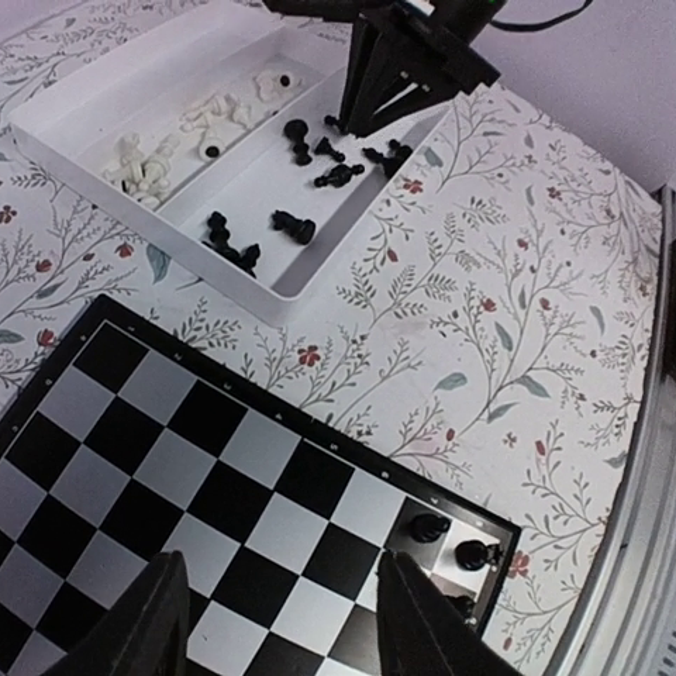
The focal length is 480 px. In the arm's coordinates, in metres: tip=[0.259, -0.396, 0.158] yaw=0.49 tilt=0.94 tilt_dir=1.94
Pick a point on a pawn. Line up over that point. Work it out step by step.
Pawn: at (472, 555)
Spot straight below the gripper: (237, 568)
Offset right in the picture ≈ 0.123 m
Offset up in the picture ≈ 0.001 m
Picture right, in the arm's axes = (cos(yaw), sin(yaw)) = (cos(0.49), sin(0.49)) = (0.882, 0.471)
Picture up, in the arm's axes = (-sin(yaw), cos(yaw)) = (-0.471, 0.882)
Move = offset right × picture right + offset up × picture up = 0.123 × (0.882, 0.471) + 0.001 × (-0.471, 0.882) = (0.108, 0.059) m
New position = tip + move = (0.259, -0.396) + (0.108, 0.059) = (0.367, -0.337) m
Length of the move = √(0.108² + 0.059²) = 0.123 m
Lined up to begin with (within 0.02 m)? 0.123 ≥ 0.02, so no
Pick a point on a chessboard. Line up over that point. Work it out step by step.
Chessboard: at (134, 451)
Spot straight below the gripper: (237, 568)
Offset right in the picture ≈ -0.054 m
Offset up in the picture ≈ 0.056 m
Picture right, in the arm's axes = (cos(yaw), sin(yaw)) = (cos(0.49), sin(0.49)) = (0.882, 0.471)
Picture up, in the arm's axes = (-sin(yaw), cos(yaw)) = (-0.471, 0.882)
Move = offset right × picture right + offset up × picture up = -0.054 × (0.882, 0.471) + 0.056 × (-0.471, 0.882) = (-0.074, 0.024) m
New position = tip + move = (0.259, -0.396) + (-0.074, 0.024) = (0.185, -0.372) m
Length of the move = √((-0.074)² + 0.024²) = 0.078 m
Lined up to begin with (within 0.02 m)? 0.078 ≥ 0.02, so no
